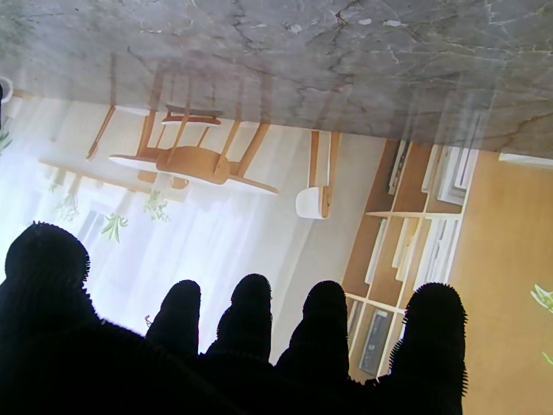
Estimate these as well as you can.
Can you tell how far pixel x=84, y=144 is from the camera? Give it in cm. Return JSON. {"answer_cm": 70.2}
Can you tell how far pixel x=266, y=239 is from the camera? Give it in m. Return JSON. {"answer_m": 0.474}
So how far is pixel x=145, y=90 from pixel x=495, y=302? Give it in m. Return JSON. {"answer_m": 0.556}
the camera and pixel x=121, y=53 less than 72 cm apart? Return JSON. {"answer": true}
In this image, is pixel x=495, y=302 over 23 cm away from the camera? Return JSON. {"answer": true}
